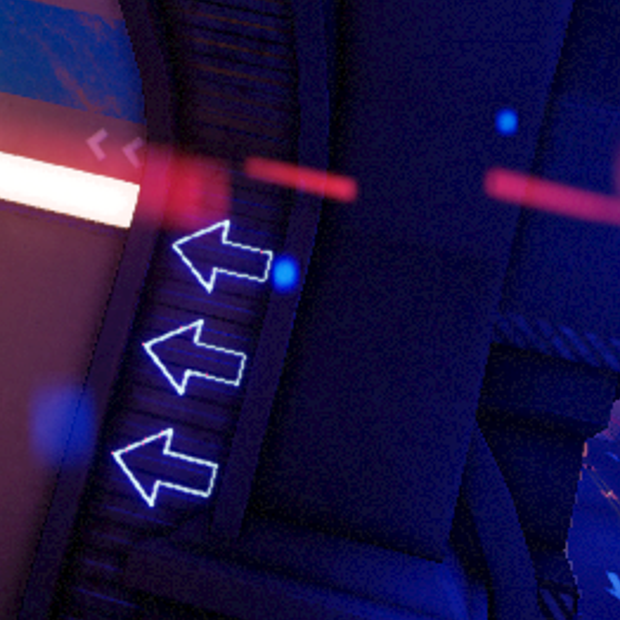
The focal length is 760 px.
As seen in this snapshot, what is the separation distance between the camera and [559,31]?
768 centimetres

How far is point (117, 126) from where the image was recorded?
35.6 feet

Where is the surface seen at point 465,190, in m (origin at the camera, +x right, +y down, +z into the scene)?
(2.05, -1.59, 9.59)

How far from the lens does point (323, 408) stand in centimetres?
1040

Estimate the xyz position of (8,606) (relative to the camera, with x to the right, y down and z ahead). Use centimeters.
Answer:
(-397, 387, 1180)

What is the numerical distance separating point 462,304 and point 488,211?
1284 millimetres

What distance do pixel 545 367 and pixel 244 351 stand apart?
546 centimetres

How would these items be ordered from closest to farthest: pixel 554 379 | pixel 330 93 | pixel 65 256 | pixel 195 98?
pixel 330 93, pixel 195 98, pixel 65 256, pixel 554 379

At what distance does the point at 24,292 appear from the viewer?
11.7 meters

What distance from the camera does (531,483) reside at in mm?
13396

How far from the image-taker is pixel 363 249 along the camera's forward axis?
10.3 meters

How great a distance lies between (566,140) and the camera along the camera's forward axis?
32.2 feet

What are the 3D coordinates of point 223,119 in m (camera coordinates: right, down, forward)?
(-1.11, -2.60, 10.09)

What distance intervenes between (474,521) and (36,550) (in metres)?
5.86

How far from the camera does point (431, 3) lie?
794 centimetres

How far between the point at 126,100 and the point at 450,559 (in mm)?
7649

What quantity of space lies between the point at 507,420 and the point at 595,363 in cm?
189

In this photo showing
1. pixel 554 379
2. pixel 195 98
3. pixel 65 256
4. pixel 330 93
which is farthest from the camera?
pixel 554 379

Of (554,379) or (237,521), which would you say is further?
(554,379)

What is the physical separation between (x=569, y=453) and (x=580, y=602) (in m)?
13.1

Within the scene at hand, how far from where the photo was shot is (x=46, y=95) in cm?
1091

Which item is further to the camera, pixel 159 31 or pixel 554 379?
pixel 554 379

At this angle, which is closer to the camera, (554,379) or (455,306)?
(455,306)
